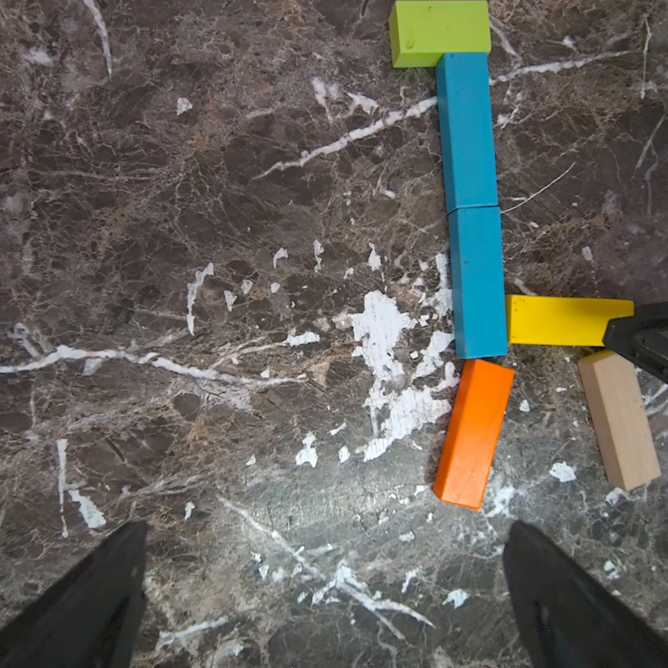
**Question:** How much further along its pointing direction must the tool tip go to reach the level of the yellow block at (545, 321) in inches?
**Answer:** approx. 6.3 inches

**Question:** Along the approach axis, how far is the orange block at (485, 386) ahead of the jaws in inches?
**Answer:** approx. 5.6 inches

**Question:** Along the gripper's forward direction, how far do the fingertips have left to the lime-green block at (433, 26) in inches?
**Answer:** approx. 8.8 inches

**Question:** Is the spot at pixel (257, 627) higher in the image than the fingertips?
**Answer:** no

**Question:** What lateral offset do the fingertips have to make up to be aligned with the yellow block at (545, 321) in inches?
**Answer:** 5.7 inches right

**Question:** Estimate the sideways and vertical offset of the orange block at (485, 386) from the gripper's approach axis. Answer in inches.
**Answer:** 4.1 inches right / 2.0 inches down

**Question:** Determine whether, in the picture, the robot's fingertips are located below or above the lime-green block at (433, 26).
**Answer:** below

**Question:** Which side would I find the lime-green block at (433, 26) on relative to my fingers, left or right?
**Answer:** right

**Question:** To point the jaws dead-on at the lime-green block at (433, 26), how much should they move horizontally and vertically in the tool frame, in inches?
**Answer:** 2.6 inches right / 5.6 inches up

